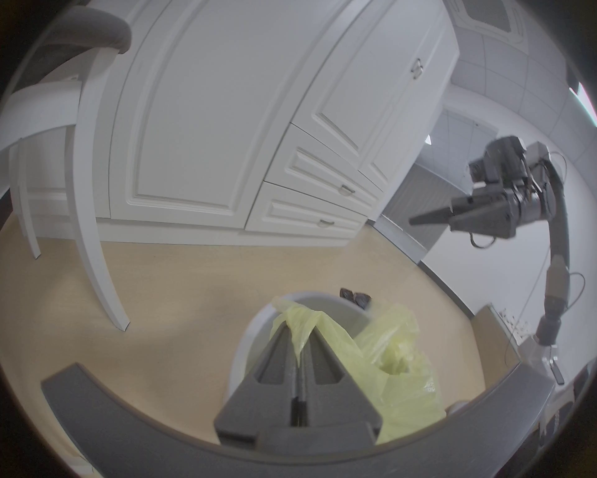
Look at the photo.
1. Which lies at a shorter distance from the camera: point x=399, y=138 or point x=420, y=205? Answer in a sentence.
I'd say point x=399, y=138.
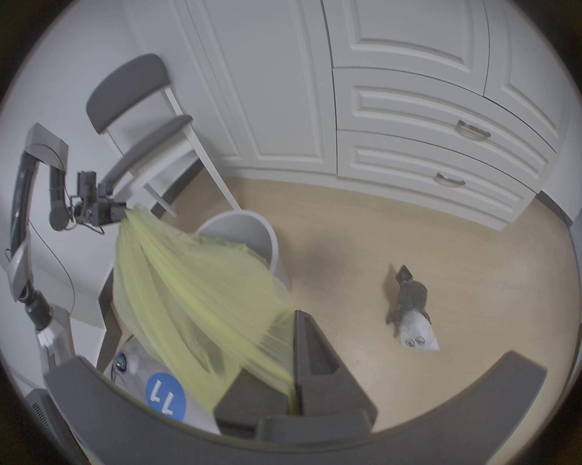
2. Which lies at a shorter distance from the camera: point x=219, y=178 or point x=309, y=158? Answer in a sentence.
I'd say point x=219, y=178.
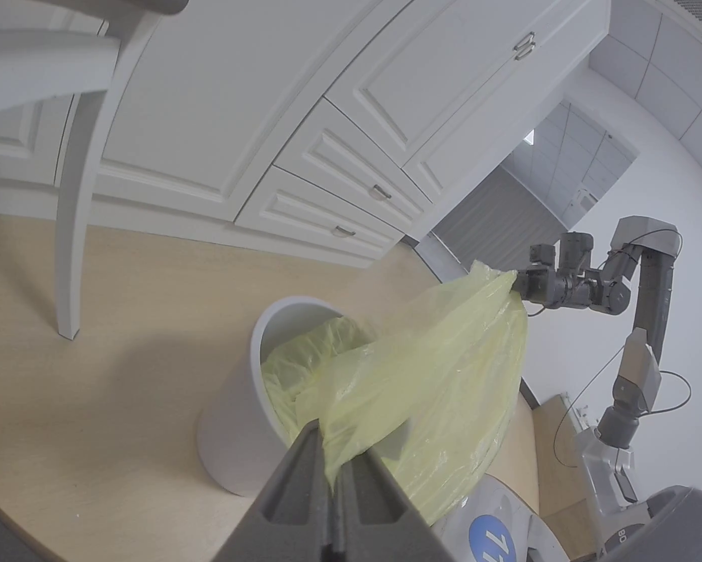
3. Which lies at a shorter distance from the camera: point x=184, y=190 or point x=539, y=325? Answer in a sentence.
I'd say point x=184, y=190.
